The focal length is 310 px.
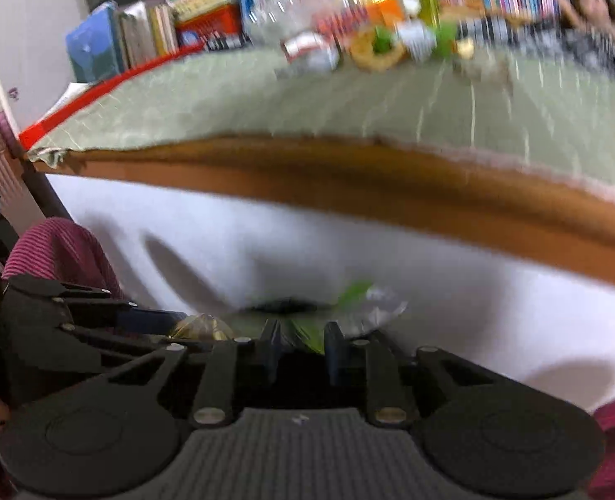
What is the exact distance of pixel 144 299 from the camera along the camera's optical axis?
82.6 centimetres

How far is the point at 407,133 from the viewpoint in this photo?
0.486ft

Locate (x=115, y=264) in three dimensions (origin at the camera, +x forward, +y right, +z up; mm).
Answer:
(741, -528, -39)

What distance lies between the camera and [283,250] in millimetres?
333

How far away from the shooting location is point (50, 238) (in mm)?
268

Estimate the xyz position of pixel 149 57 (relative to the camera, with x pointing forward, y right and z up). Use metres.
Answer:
(0.659, -0.436, 0.536)

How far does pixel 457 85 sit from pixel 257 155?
0.175 meters

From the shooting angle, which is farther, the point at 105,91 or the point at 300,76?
the point at 105,91

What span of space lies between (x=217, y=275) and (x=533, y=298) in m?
0.408

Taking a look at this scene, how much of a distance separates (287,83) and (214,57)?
0.274 m

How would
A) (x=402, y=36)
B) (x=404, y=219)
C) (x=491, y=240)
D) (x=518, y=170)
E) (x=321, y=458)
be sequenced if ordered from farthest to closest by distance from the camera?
(x=402, y=36) → (x=404, y=219) → (x=491, y=240) → (x=518, y=170) → (x=321, y=458)

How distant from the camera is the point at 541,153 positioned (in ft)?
0.401

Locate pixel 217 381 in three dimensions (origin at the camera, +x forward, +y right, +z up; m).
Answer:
(0.067, -0.021, -0.031)

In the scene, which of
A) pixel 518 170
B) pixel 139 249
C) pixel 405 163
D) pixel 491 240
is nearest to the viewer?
pixel 518 170

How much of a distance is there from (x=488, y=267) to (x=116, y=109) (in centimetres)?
52.1

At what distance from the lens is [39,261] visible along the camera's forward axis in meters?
0.244

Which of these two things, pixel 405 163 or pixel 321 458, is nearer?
pixel 321 458

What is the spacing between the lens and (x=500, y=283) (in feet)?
0.739

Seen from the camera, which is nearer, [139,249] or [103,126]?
[103,126]

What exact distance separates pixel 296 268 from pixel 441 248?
167 mm

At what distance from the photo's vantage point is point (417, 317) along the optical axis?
12.09 inches

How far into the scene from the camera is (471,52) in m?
0.307
